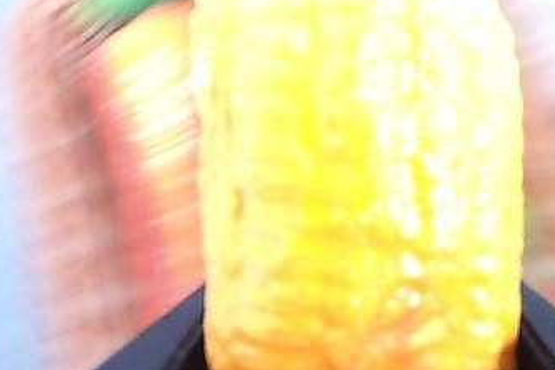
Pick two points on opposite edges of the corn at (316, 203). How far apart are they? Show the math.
Real span ≈ 4.1 cm
Endpoints: (202, 208), (522, 196)
Apparent span = √((522 - 202)² + (208 - 196)²) = 320 px
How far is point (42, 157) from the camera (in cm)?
28.2
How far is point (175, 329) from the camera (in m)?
0.102
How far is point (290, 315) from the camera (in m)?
0.086
